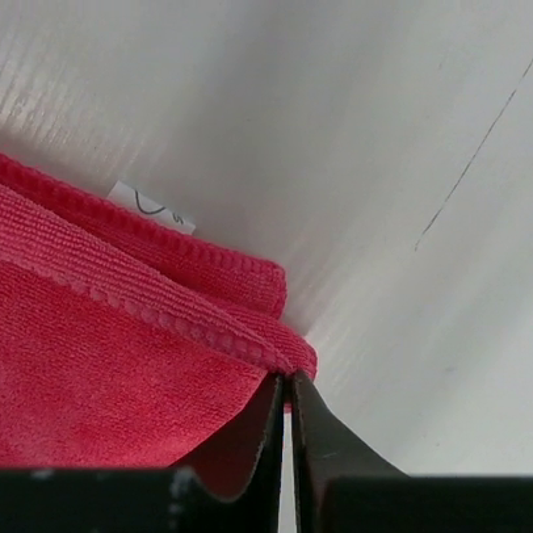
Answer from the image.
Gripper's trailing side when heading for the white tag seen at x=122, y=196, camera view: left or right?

right

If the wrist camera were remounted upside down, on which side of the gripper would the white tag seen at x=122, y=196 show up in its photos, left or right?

right

